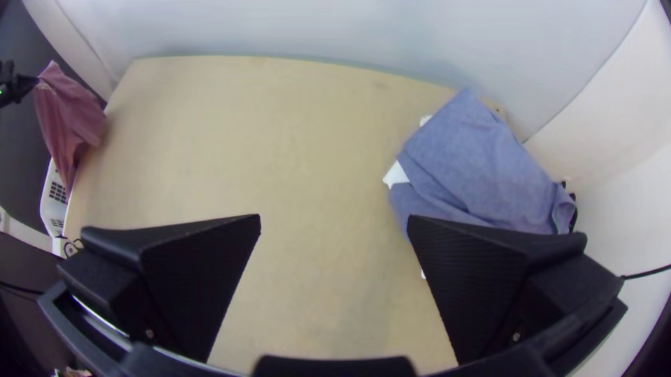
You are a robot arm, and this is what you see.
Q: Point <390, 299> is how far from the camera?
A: about 34.1cm
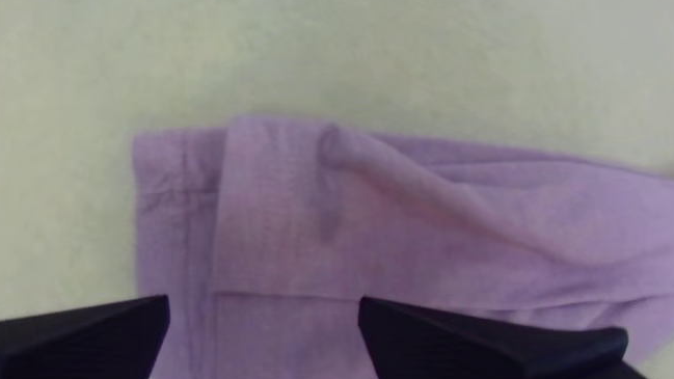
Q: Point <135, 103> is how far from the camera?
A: about 14.7cm
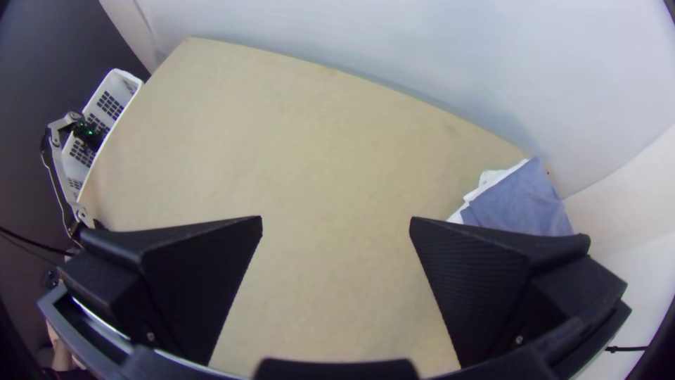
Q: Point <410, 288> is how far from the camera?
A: about 35.5cm
